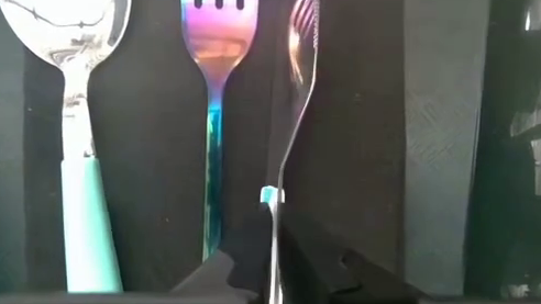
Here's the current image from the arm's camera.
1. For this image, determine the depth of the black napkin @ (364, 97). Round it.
0.11 m
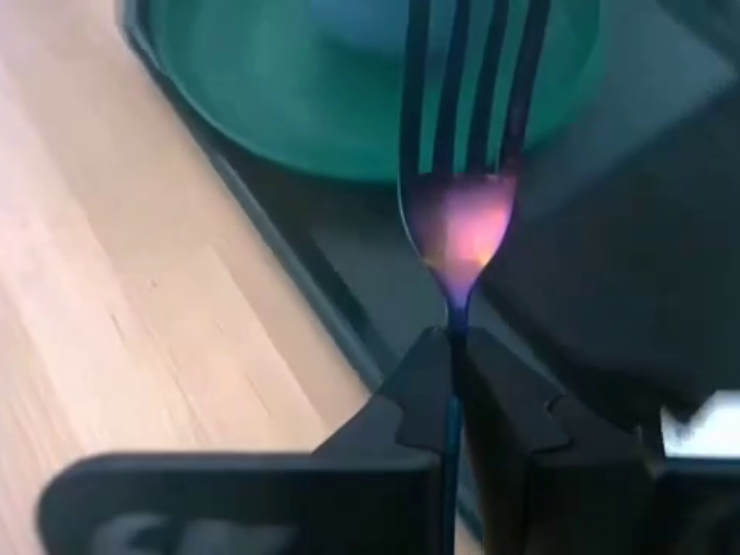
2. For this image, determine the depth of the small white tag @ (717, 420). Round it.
0.20 m
